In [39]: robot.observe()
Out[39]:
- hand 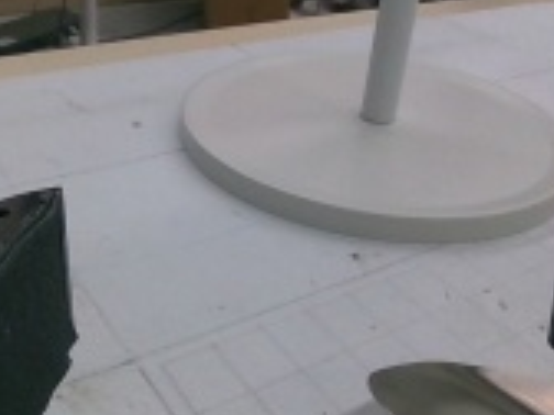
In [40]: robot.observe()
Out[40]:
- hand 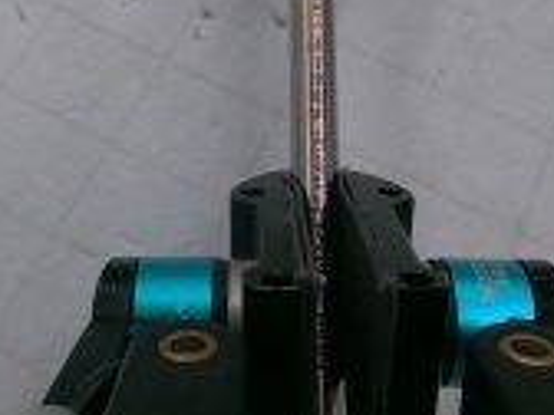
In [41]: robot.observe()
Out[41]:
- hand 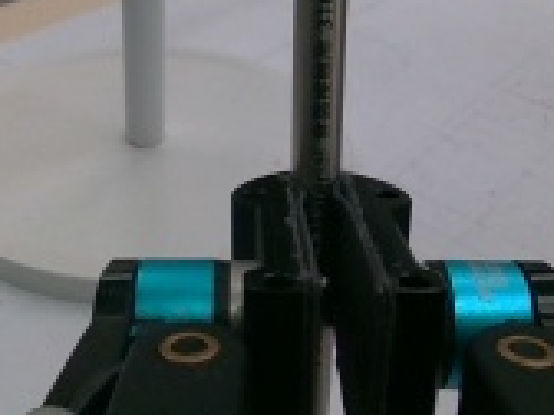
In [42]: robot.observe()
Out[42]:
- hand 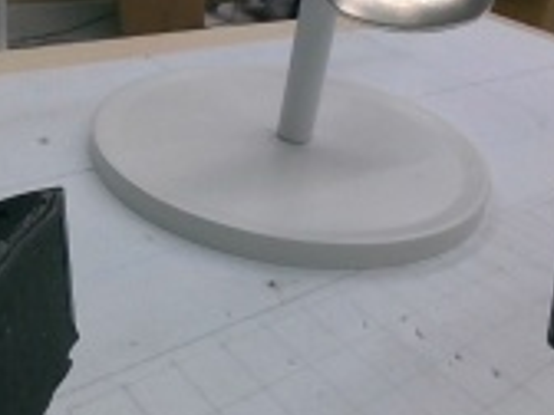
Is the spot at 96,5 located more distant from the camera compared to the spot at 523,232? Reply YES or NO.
YES
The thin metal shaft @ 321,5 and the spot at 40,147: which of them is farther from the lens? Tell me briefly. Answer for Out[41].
I'd go with the spot at 40,147.
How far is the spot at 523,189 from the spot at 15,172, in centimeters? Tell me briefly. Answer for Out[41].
Around 25.2 centimetres, point to point.
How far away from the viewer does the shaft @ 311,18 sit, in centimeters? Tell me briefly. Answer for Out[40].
Approximately 10.8 centimetres.
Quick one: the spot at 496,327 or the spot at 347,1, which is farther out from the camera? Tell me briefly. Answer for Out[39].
Looks like the spot at 347,1.
